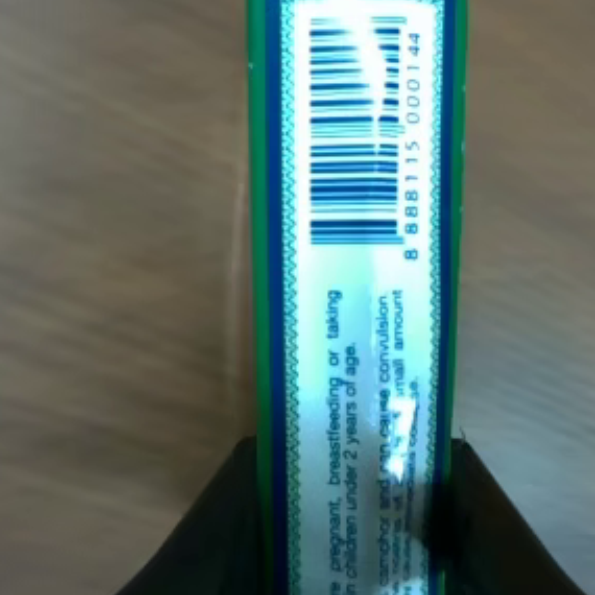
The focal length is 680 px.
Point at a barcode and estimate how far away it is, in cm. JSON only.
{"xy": [353, 69], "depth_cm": 6.8}
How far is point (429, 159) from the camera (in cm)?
7.1
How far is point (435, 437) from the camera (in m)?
0.077
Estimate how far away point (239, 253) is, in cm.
11.1
